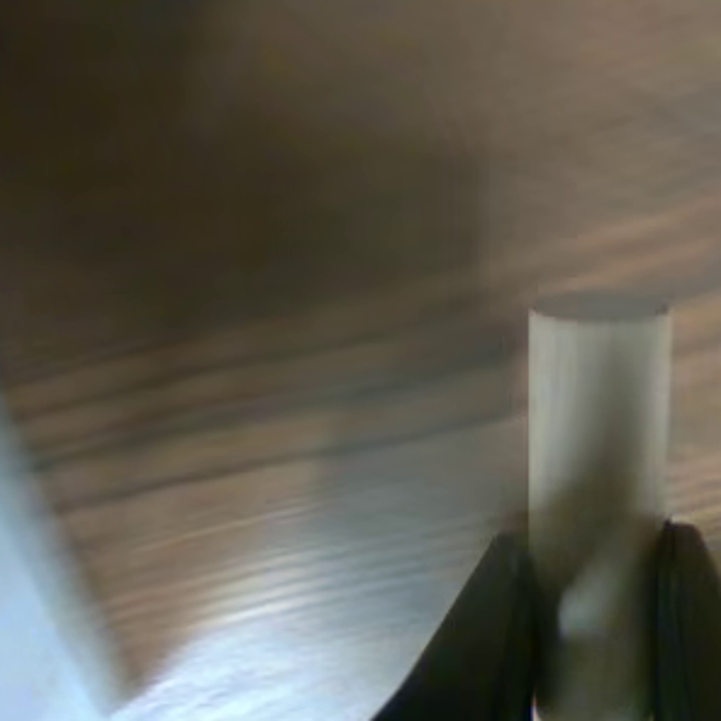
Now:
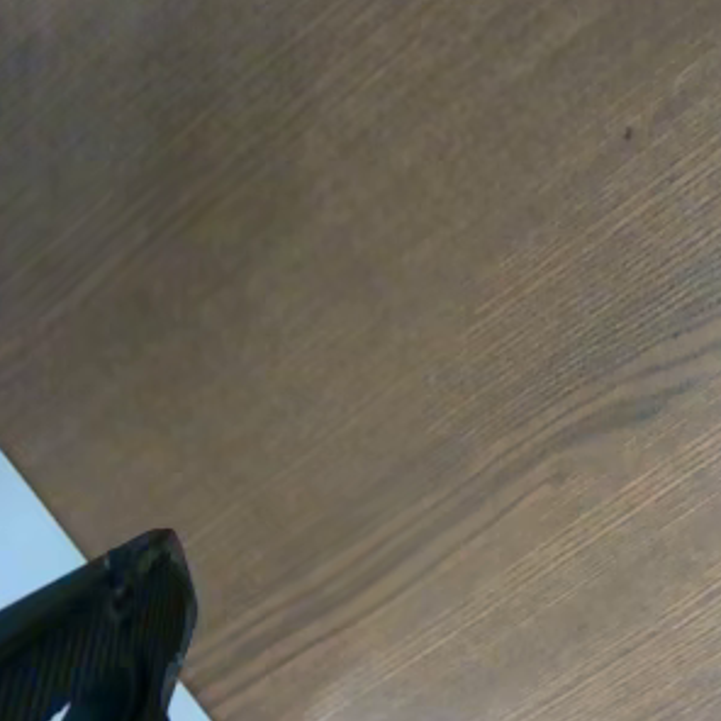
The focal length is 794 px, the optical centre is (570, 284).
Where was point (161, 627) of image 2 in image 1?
on the gripper
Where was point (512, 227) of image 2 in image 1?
out of view
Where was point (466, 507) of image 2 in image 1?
out of view
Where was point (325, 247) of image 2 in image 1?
out of view
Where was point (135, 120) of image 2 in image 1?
out of view
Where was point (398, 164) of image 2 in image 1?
out of view
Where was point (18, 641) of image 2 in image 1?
on the gripper
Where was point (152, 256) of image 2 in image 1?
out of view
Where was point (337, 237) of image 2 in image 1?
out of view
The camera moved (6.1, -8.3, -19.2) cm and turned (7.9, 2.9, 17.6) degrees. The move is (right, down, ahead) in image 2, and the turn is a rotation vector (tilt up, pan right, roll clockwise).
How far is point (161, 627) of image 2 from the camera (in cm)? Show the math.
Same point in image 1: it moves with the camera, so can't triangulate
Depth ≈ 8.9 cm
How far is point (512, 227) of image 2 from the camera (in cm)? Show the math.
Same point in image 1: out of view, so can't triangulate
Depth ≈ 30.9 cm
